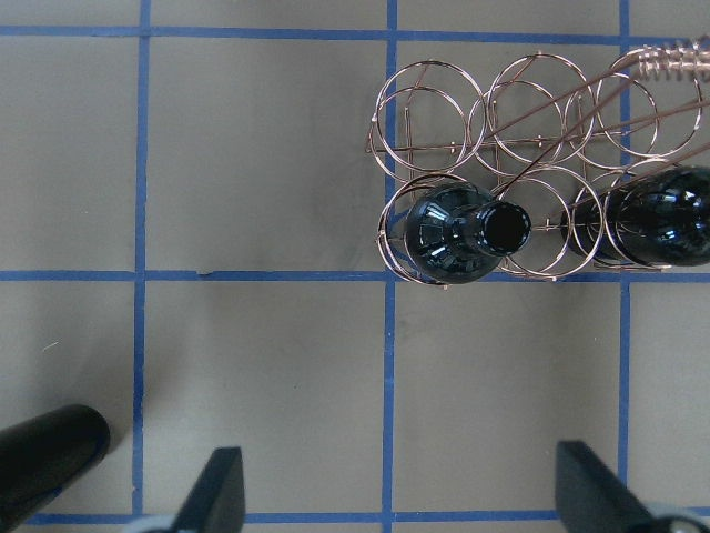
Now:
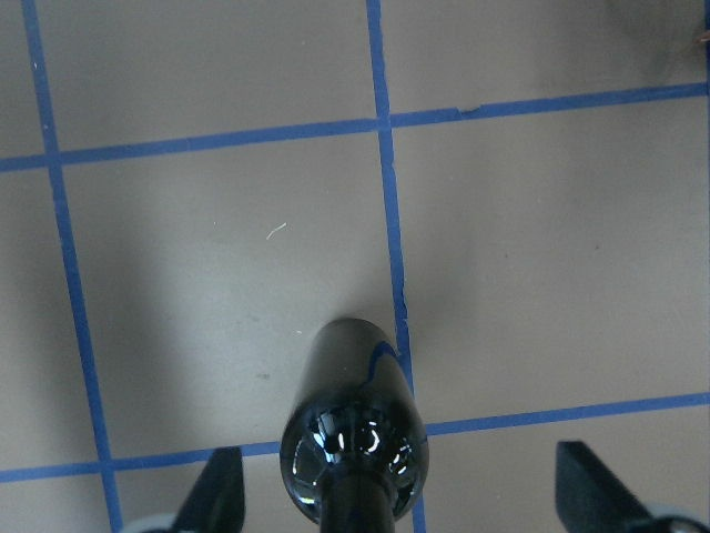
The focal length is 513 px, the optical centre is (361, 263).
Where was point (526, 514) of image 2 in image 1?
out of view
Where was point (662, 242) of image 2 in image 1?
[347, 388]
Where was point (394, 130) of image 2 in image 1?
[147, 282]
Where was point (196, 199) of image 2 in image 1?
out of view
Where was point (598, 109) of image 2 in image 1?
[302, 283]
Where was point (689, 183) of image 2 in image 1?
[369, 345]
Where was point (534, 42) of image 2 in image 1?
[257, 230]
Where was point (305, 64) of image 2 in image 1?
[86, 228]
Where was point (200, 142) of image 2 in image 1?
[1, 275]
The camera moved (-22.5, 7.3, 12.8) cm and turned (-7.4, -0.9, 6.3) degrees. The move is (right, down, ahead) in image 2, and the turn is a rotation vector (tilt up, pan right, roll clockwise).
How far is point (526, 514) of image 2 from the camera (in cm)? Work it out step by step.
In image 1: out of view, so can't triangulate
Estimated depth ≈ 41.4 cm
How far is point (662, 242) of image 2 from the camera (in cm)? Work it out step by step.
In image 1: (347, 388)
Lens distortion: small
With the camera's turn undone = (347, 388) rotated by (7.4, 0.9, -6.3) degrees = (365, 320)
Disparity in x = 365 − 662 = -297 px
Pixels from centre = 365 − 361 = 4 px
Depth = (focal length × move right − pixels from centre × move ahead) / disparity = (513 × (-22.5) − 4 × 12.8) / (-297) = (-11542.5 − 51.2) / (-297) = -11593.7 / (-297) = 39.0 cm
